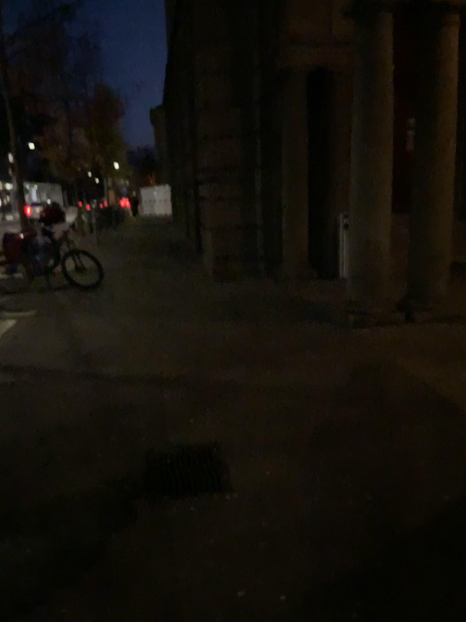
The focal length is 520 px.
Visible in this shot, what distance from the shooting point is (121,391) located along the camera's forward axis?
13.2ft

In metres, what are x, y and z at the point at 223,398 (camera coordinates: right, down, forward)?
(-0.06, 0.70, 3.85)

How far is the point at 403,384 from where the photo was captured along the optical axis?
12.7 feet

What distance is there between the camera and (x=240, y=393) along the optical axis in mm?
3914

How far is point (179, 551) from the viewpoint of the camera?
2227mm

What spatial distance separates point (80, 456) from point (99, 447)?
5.9 inches

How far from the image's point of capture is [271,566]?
212 cm

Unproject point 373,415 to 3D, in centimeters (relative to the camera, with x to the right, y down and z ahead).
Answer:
(93, 73, 341)

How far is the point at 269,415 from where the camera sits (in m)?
3.54

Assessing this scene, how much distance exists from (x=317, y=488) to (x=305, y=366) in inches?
70.0

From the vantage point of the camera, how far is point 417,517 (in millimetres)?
2359

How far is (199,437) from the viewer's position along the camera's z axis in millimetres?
3318

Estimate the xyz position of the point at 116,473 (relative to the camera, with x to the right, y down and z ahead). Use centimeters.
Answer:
(-64, 94, 289)

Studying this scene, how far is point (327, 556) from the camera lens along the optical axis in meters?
2.15

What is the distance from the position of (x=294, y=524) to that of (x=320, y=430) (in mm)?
969
